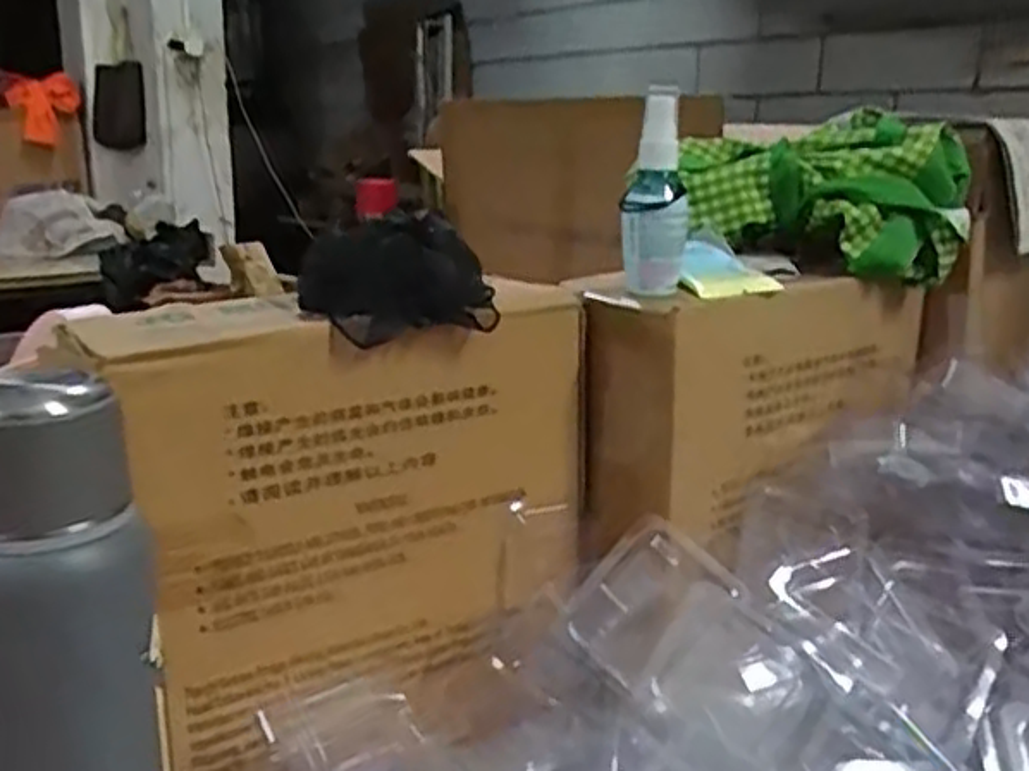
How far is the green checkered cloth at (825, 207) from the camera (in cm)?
71.2
